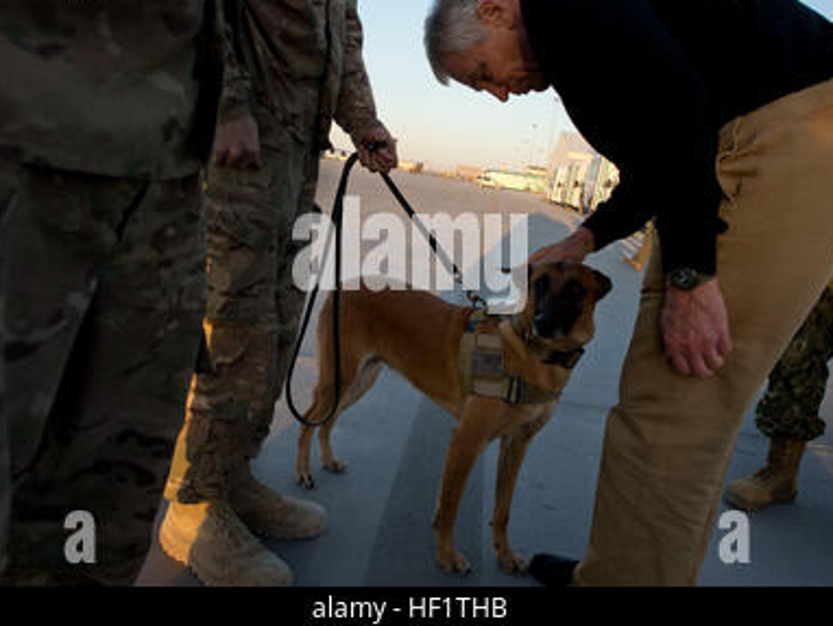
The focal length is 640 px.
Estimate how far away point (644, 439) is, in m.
1.02
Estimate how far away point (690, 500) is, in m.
1.00
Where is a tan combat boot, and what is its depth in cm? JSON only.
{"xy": [219, 546], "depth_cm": 129.3}
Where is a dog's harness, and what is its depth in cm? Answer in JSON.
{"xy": [493, 363], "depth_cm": 152.3}
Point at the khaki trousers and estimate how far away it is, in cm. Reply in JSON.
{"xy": [766, 297], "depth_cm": 95.8}
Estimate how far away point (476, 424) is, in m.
1.50
